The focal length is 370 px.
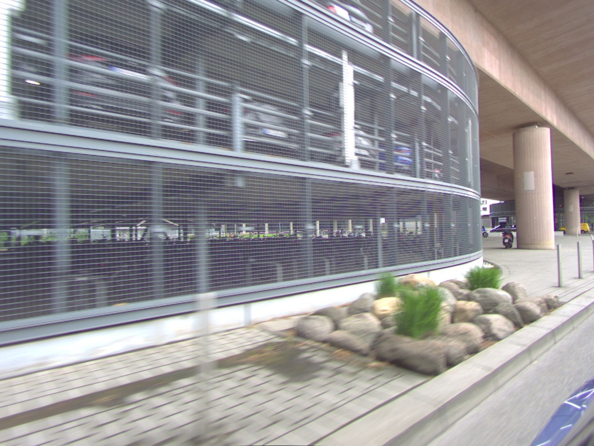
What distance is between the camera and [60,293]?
9034mm

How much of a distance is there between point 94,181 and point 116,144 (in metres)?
2.85

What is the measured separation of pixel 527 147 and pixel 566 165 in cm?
2496

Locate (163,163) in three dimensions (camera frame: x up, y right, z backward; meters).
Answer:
(0.71, -1.67, -4.51)

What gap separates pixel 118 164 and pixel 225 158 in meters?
1.33

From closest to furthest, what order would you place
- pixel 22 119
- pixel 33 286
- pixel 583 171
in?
1. pixel 22 119
2. pixel 33 286
3. pixel 583 171

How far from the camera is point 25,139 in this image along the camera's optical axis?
3.35m

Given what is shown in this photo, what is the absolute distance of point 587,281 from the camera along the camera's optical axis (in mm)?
8804

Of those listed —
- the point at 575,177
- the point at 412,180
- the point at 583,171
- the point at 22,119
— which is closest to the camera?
the point at 22,119

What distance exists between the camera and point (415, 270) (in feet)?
26.3

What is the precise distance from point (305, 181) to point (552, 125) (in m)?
23.8

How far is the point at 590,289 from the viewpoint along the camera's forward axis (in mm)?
7557

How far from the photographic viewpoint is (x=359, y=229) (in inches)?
267

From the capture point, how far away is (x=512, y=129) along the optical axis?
26093 millimetres

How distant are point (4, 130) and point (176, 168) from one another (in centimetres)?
192

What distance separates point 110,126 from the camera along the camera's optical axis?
4.84 metres

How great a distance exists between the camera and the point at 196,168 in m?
4.81

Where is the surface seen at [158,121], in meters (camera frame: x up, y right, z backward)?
(1.16, -1.65, -4.29)

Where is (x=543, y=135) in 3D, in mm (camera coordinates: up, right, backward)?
(5170, 15100, -23348)

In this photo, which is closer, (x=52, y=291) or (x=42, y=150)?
(x=42, y=150)

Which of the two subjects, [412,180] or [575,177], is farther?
[575,177]

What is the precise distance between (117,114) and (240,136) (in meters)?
1.63
